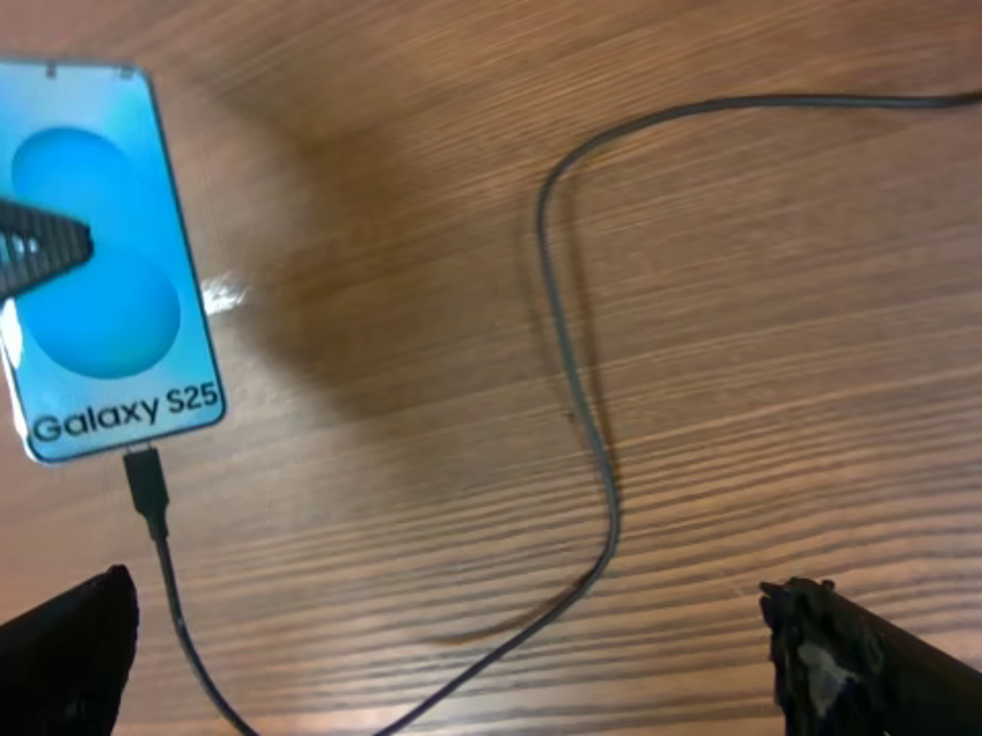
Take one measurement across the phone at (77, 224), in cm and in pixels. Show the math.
True span ≈ 14.5 cm
Endpoints: (39, 60), (128, 444)
Span in pixels = √((128 − 39)² + (444 − 60)²) = 394 px
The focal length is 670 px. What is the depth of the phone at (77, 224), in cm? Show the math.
Distance from the camera = focal length × true span / span in pixels = 670 × 14.5 / 394 = 24.7 cm
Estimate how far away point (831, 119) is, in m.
0.264
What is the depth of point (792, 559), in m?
0.276
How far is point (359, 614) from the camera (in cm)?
33.4
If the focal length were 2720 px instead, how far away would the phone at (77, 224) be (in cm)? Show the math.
Distance from the camera = focal length × true span / span in pixels = 2720 × 14.5 / 394 = 100.1 cm
